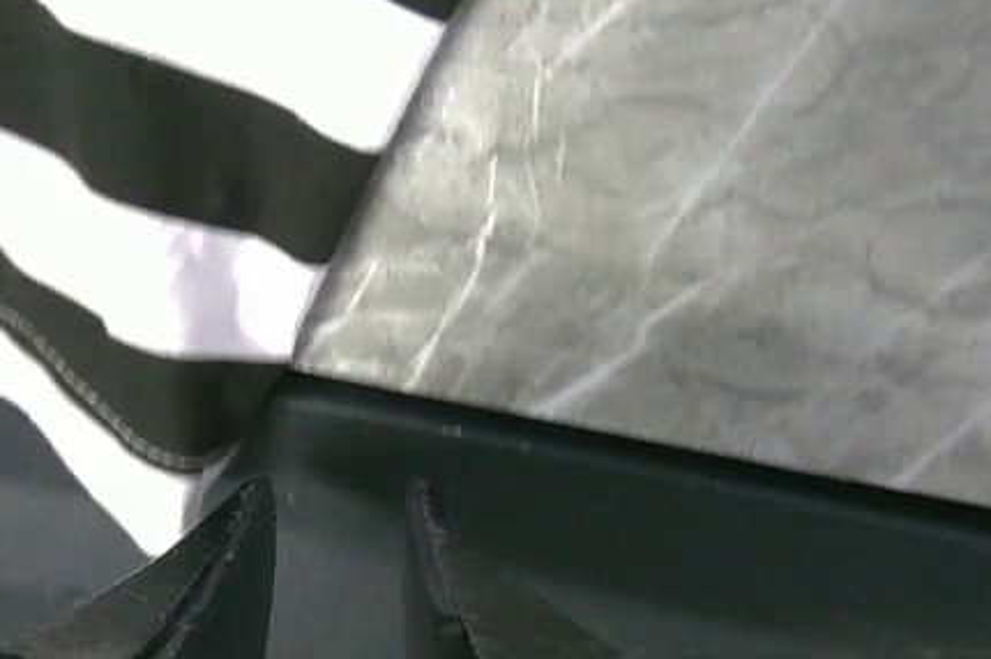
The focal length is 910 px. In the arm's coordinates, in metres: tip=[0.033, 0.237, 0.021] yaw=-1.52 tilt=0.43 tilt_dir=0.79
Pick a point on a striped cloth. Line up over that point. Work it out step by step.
Striped cloth: pixel (97, 84)
Where the gripper would land: (357, 470)
Error right in the picture ≈ -0.034 m
Error up in the picture ≈ 0.065 m
Picture right, in the arm's axes = (cos(yaw), sin(yaw)) = (cos(-1.52), sin(-1.52)) = (0.051, -0.999)
Picture up, in the arm's axes = (-sin(yaw), cos(yaw)) = (0.999, 0.051)
Move = error right × picture right + error up × picture up = -0.034 × (0.051, -0.999) + 0.065 × (0.999, 0.051) = (0.063, 0.037) m
Goal = tip + move = (0.033, 0.237) + (0.063, 0.037) = (0.096, 0.274) m
Length of the move = √(0.063² + 0.037²) = 0.073 m
Lined up already (within 0.02 m)? 0.073 ≥ 0.02, so no
